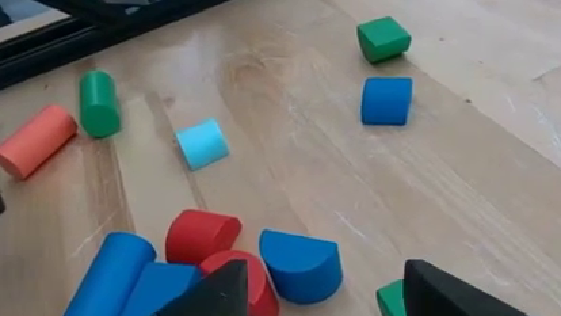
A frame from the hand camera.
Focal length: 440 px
Prompt: If I tell someone to run a cable straight from the camera to one object, which needs more cable, the blue half-round or the cyan cube at pixel (202, 144)? Format: JSON
Response: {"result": "the cyan cube"}

Prompt: If this photo were flipped upside down, would the blue half-round appear above the green cylinder at pixel (98, 103)? Format: JSON
Response: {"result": "yes"}

Prompt: If pixel rows were numbered from the bottom of the photo upward, which of the blue half-round or the green cylinder at pixel (98, 103) would sit on a higher-numbered row? Format: JSON
Response: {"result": "the green cylinder"}

Prompt: If the green cylinder at pixel (98, 103) were shoved sideways into the blue half-round, which side of the green cylinder at pixel (98, 103) would take the hit, right or left, as the camera sees it? Format: JSON
Response: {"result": "right"}

Prompt: Suppose the picture is shown in a mirror. Does the green cylinder at pixel (98, 103) then appear on the right? Format: JSON
Response: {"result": "yes"}

Prompt: Poking the blue cylinder at pixel (103, 290) so it moves toward the image's vertical centre line: left or right side? Format: JSON
Response: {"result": "left"}

